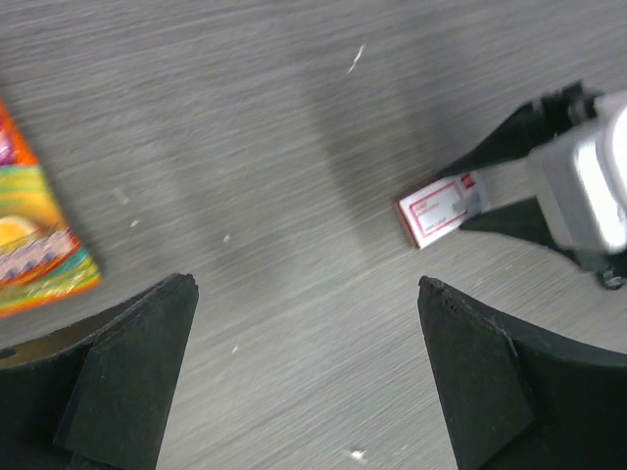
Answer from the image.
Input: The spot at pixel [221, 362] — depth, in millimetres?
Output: The distance from the camera to the spot at pixel [221, 362] is 251 mm.
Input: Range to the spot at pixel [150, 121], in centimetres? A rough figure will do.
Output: From where the picture was taken, the spot at pixel [150, 121] is about 23 cm away.
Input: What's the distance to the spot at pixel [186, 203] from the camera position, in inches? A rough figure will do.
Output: Relative to the camera, the spot at pixel [186, 203] sits at a depth of 10 in.
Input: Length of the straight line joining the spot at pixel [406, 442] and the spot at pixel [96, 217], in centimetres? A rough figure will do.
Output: Going straight from the spot at pixel [406, 442] to the spot at pixel [96, 217] covers 27 cm.
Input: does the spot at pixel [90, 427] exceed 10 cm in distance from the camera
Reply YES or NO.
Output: NO
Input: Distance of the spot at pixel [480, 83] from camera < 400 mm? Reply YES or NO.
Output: YES
